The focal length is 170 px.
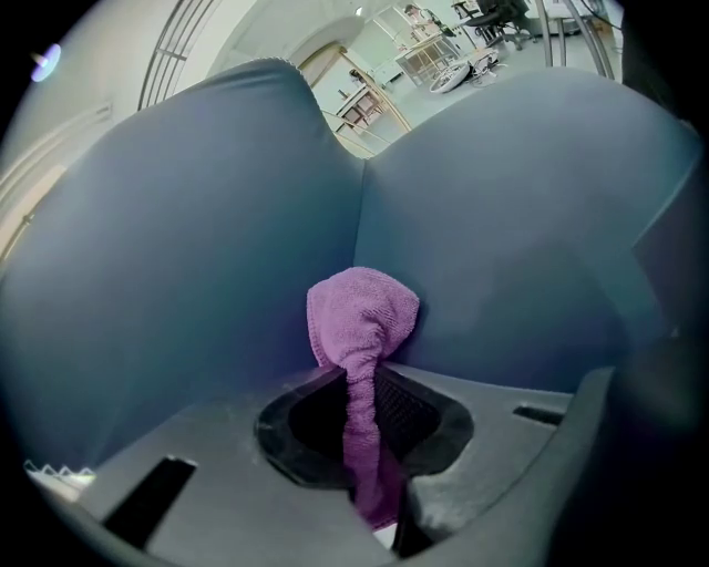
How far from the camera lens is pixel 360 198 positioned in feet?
0.687

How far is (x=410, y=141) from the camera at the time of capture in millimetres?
189

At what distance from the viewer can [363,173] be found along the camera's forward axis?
0.754 ft

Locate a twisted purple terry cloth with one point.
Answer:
[361,321]

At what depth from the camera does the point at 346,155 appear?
0.212m

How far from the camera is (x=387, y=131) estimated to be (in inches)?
51.40

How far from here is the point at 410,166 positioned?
176 mm

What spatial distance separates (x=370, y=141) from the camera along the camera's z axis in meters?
1.506

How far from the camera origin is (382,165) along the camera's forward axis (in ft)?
0.686
